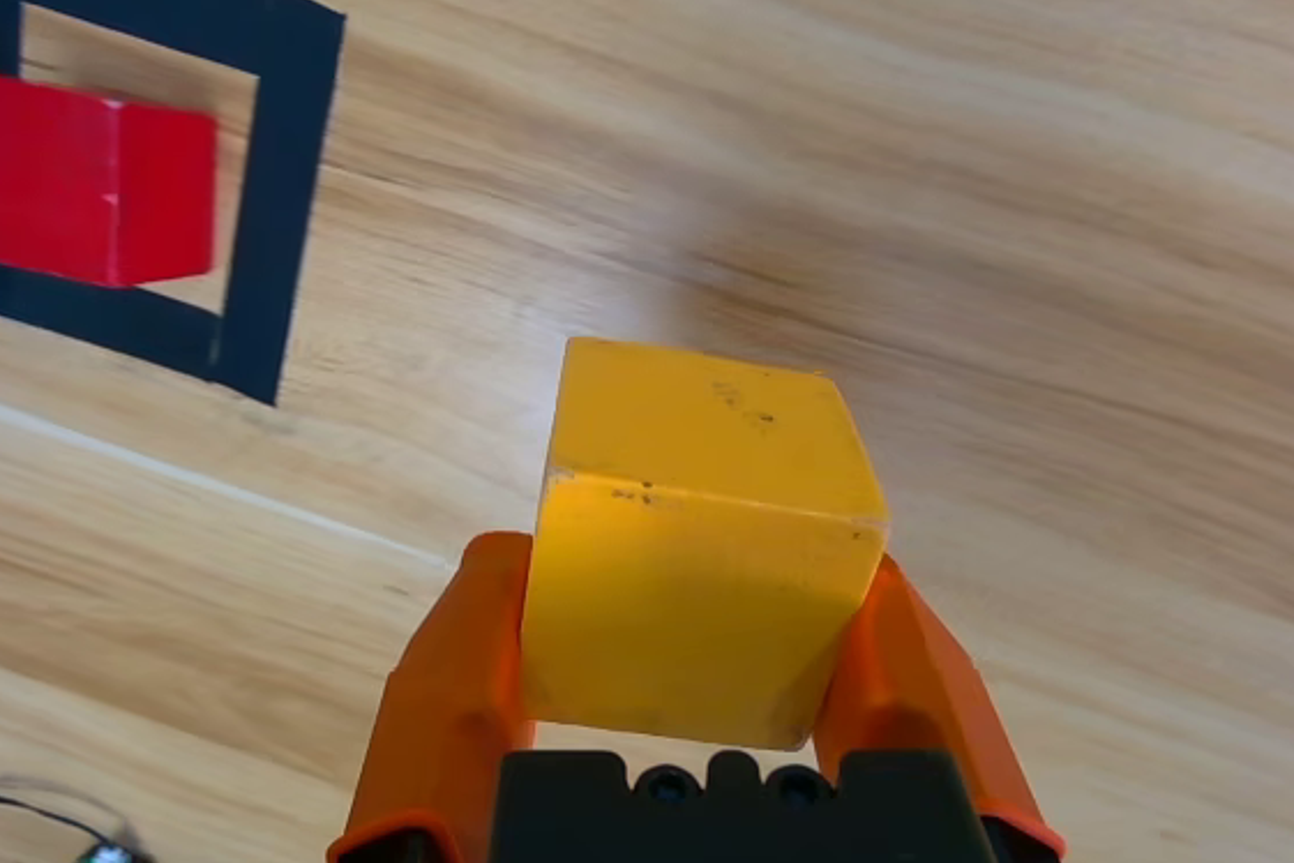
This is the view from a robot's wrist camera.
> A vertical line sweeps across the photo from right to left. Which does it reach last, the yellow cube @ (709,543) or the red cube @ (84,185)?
the red cube
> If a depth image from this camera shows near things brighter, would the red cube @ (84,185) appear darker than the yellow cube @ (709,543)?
yes
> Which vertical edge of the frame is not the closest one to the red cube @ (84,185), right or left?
right
